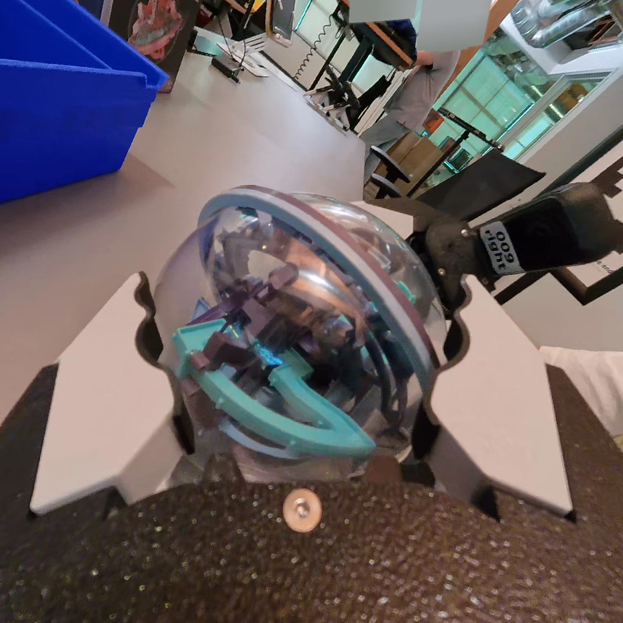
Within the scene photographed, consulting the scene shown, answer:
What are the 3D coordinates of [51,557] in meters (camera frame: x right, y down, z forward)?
(-0.040, 0.038, 0.049)

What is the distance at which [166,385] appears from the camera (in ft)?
0.251

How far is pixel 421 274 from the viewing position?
14.7cm

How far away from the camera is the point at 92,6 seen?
31.8 centimetres

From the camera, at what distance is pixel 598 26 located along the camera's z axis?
3428mm

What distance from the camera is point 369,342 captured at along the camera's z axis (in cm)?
11.6

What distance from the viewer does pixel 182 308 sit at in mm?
131

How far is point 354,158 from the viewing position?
115.6 cm

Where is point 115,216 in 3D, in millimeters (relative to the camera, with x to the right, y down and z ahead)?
(-171, -84, 263)

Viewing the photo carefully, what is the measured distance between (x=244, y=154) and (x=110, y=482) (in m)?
0.564

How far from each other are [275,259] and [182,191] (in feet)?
0.941

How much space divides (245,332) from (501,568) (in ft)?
0.306

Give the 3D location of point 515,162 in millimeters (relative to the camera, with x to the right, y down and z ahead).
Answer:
(732, -542, 1111)

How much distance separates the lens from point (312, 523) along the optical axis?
0.174 feet

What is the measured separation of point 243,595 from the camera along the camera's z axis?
43mm

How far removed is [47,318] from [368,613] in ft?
0.719

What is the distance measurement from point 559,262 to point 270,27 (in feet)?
3.888

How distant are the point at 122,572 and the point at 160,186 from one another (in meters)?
0.359
